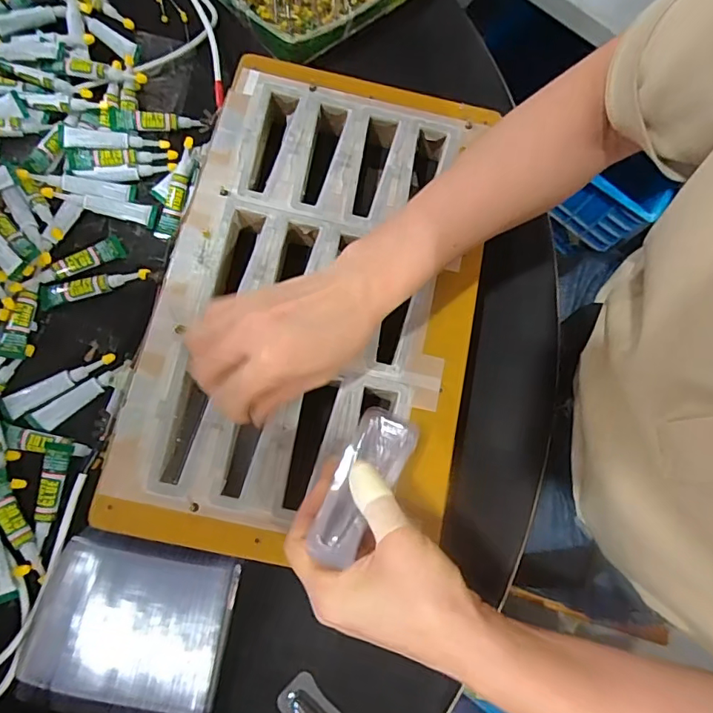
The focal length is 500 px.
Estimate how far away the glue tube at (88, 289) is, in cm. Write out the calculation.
Edges: (39, 300), (150, 272)
Actual size ≈ 8.9 cm
Apparent size = √((150 − 39)² + (300 − 272)²) = 114 px
Depth = focal length × actual size / apparent size = 500 × 8.9 / 114 = 39.0 cm
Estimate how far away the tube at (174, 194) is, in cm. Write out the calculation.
Edges: (193, 139), (162, 240)
Actual size ≈ 8.6 cm
Apparent size = √((193 − 162)² + (240 − 139)²) = 106 px
Depth = focal length × actual size / apparent size = 500 × 8.6 / 106 = 40.6 cm
